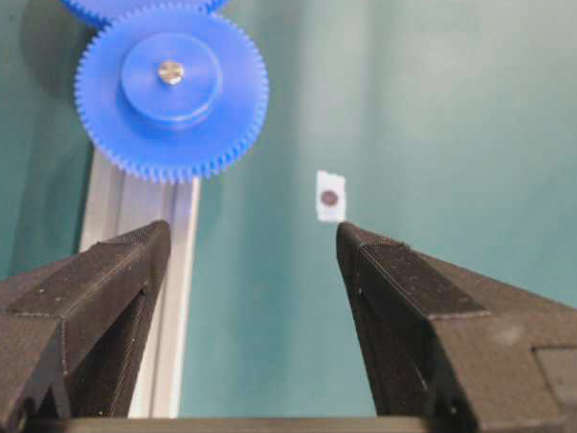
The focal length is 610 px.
[INFO] shaft (x, y): (170, 72)
